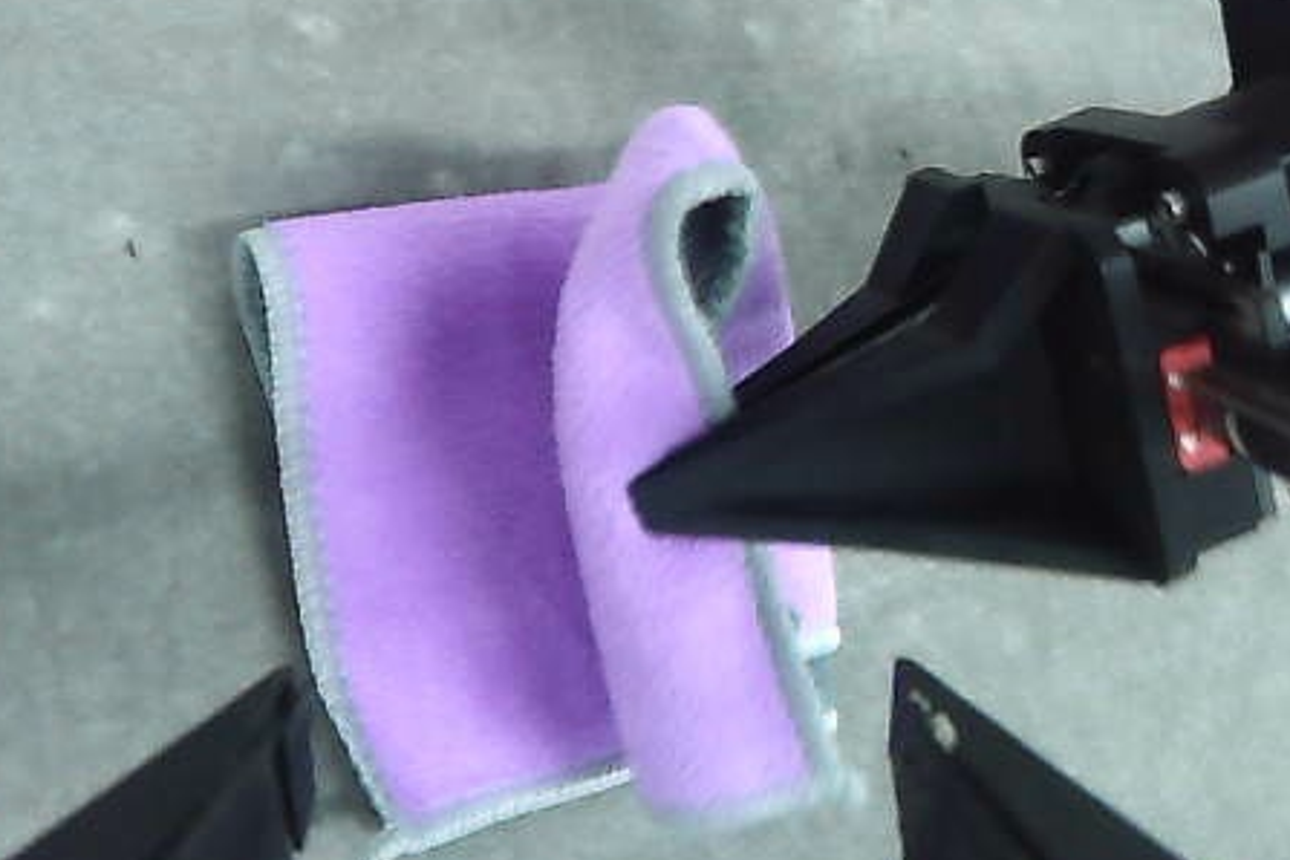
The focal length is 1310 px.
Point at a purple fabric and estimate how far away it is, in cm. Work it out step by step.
Location: (480, 359)
Edge pixels: (495, 198), (608, 776)
Size in pixels = sqrt((608 - 495)^2 + (776 - 198)^2) = 589 px
Actual size: about 12.4 cm
Distance from the camera = focal length * actual size / size in pixels = 1310 * 12.4 / 589 = 27.6 cm
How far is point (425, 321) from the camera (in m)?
0.265
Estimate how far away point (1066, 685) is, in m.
0.352
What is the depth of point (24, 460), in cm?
24.3
